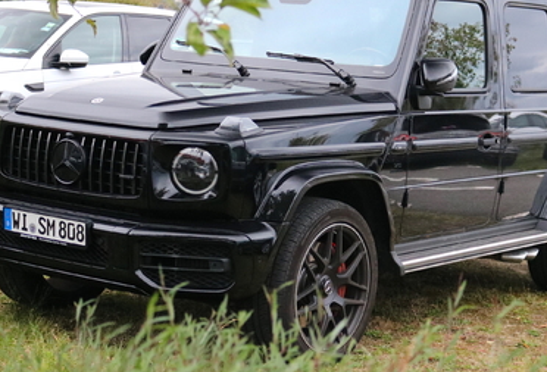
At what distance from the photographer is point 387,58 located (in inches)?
229

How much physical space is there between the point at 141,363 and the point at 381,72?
3.43m

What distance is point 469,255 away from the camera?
6100mm

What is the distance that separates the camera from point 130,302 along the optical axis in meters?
6.36

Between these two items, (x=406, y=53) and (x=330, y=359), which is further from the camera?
(x=406, y=53)

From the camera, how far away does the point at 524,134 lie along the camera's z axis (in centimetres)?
660

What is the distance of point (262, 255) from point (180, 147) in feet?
1.91

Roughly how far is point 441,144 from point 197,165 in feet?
5.65

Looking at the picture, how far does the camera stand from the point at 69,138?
505cm

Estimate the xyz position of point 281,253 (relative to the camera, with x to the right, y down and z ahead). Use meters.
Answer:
(0.04, 0.29, 4.83)

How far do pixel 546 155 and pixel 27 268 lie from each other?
335 cm

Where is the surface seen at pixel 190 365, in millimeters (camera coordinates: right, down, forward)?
(-185, 400, 2501)

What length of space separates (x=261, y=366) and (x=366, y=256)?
108 inches

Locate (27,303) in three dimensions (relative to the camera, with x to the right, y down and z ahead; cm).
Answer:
(-130, 62, 596)

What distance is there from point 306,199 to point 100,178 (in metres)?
0.92

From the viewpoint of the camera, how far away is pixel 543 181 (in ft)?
22.7

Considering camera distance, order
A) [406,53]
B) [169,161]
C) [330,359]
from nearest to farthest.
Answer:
[330,359] < [169,161] < [406,53]

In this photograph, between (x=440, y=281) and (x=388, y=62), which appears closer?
(x=388, y=62)

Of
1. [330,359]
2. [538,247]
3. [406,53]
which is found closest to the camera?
[330,359]

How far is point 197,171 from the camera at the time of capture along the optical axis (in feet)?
15.5

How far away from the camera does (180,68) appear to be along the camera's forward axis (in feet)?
20.5

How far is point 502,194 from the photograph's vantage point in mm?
6520

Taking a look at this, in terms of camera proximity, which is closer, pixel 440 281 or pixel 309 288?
pixel 309 288
